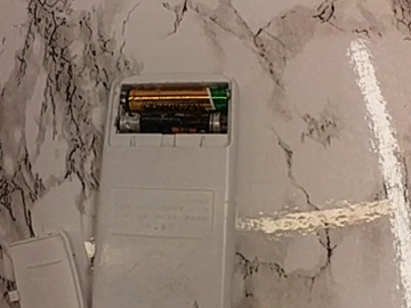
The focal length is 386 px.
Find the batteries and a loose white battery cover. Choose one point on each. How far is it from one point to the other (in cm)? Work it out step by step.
Batteries: at (172, 107), depth ≈ 15.3 cm
Loose white battery cover: at (47, 289), depth ≈ 15.8 cm
Difference in the image plane ≈ 9.6 cm
Depth difference = 15.8 − 15.3 = 0.5 cm
Total distance = √(difference in the image plane² + depth difference²) = √(9.6² + 0.5²) = 9.6 cm
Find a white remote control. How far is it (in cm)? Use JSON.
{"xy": [163, 277], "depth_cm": 13.8}
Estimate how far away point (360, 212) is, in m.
0.150
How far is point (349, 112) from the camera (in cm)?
15.8
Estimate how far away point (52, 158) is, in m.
0.170
